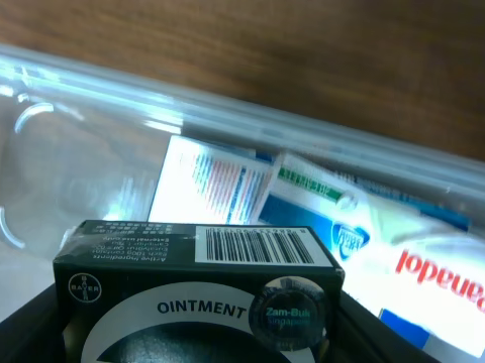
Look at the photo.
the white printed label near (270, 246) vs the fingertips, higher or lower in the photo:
Higher
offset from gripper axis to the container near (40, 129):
Left 10.6 centimeters, then up 1.0 centimeters
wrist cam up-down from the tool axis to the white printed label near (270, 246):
Up 2.4 centimeters
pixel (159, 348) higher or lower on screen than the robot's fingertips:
Lower
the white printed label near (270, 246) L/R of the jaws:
Right
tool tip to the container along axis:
14.3 centimeters
